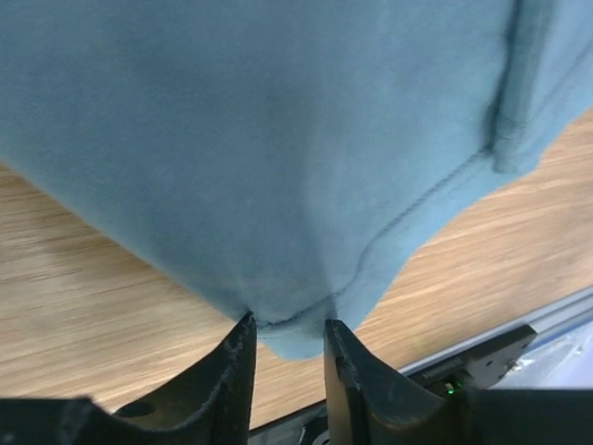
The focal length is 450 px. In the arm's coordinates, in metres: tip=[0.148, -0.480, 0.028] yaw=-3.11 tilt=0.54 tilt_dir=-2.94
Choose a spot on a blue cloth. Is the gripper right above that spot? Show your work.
Blue cloth: pixel (272, 147)
Where the gripper would land: (278, 310)
Offset right in the image ≈ 0.000 m
Offset up in the image ≈ 0.062 m
Image right, in the arm's axes = (cos(yaw), sin(yaw)) = (cos(-3.11), sin(-3.11)) = (-1.000, -0.032)
Image up, in the arm's axes = (-sin(yaw), cos(yaw)) = (0.032, -1.000)
Move = offset right · image right + offset up · image up = 0.000 · (-1.000, -0.032) + 0.062 · (0.032, -1.000) = (0.002, -0.062) m
Target = tip + move = (0.148, -0.480) + (0.002, -0.062) = (0.150, -0.542) m
Length of the move = √(0.002² + (-0.062)²) = 0.062 m
Lined up (within 0.02 m)? 0.062 ≥ 0.02, so no
